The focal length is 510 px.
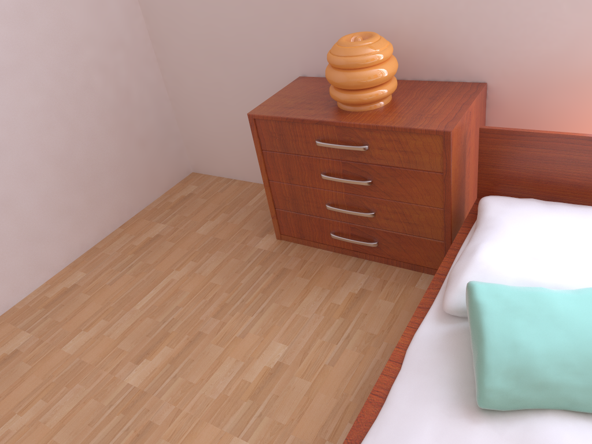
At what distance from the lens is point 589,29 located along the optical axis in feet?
5.32

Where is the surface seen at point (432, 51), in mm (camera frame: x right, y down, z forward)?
(513, -641, 1922)

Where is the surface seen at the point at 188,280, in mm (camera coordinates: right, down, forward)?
(-465, 254, 2223)

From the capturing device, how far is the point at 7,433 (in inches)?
67.2

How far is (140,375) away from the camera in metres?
1.82

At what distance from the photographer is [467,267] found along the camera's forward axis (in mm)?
1417

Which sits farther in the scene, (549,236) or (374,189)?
(374,189)

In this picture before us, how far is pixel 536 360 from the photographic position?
3.62 ft

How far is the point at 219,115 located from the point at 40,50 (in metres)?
0.87

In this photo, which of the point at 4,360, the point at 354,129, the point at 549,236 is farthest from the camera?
the point at 4,360

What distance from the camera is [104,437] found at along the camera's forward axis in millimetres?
1626

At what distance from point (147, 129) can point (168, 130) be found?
16 cm

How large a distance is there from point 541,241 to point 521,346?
44 cm

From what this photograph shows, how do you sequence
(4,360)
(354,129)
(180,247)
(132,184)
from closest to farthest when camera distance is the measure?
(354,129) < (4,360) < (180,247) < (132,184)

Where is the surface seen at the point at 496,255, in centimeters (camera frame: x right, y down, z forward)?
(56, 9, 143)

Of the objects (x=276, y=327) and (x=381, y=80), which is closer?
(x=381, y=80)

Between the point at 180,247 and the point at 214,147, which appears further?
the point at 214,147

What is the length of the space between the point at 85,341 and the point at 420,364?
1.36 m

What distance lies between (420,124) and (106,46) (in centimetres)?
160

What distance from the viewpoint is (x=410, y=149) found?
1.73m

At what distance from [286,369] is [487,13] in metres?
1.39

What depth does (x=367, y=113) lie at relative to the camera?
6.03ft

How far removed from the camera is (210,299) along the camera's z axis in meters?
2.10
